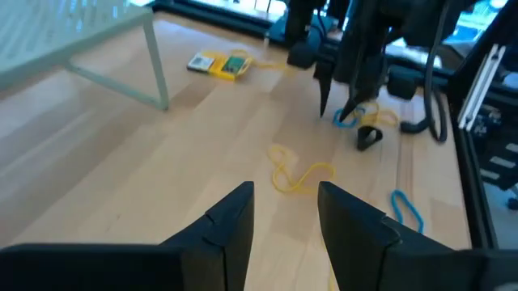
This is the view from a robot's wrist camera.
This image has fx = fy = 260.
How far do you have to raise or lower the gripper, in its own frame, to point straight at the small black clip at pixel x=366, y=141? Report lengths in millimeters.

72 millimeters down

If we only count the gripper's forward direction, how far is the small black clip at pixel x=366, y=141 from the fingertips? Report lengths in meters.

approximately 0.287 meters

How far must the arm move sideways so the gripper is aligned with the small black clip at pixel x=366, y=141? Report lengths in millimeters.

151 millimeters right

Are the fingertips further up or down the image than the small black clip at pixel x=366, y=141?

down

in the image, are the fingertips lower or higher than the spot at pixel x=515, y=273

higher

